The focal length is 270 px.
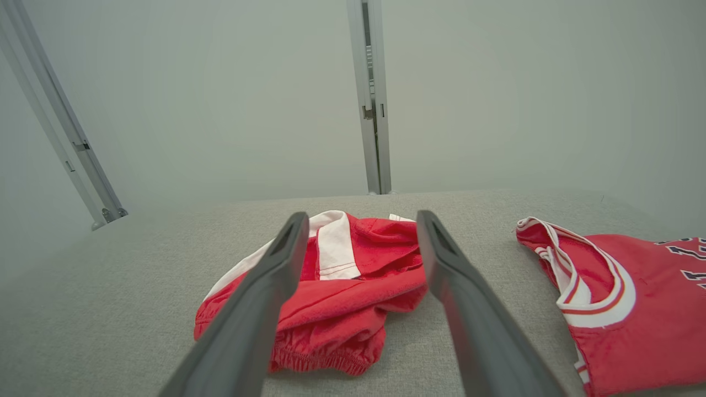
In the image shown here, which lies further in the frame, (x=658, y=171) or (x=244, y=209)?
(x=658, y=171)

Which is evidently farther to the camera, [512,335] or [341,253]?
[341,253]

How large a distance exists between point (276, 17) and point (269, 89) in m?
0.176

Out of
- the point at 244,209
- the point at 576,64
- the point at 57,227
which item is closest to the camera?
the point at 244,209

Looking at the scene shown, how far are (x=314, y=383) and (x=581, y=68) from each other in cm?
82.2

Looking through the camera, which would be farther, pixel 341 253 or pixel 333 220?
pixel 333 220

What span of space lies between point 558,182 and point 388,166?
1.529 feet

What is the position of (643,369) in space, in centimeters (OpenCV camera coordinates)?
(20.4, 12.2, 17.8)

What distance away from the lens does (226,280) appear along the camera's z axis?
0.956ft

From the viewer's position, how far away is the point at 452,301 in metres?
0.077

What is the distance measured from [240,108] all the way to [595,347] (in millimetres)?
869

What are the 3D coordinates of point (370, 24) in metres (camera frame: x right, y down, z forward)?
(0.041, -0.419, 0.657)

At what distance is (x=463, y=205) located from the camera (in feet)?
1.494

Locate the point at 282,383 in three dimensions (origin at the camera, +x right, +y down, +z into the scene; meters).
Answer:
(-0.061, 0.158, 0.226)

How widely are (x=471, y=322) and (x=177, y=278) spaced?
1.322ft

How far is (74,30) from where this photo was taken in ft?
2.450

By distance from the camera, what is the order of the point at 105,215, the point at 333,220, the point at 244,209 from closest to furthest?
the point at 333,220 → the point at 244,209 → the point at 105,215

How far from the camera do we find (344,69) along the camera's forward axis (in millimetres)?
710

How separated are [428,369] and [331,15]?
74.2cm

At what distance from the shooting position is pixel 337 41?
2.241 ft

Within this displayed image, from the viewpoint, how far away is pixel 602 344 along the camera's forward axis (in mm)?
195

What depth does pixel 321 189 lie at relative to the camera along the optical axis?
87.0 cm

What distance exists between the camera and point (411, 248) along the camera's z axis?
0.907ft
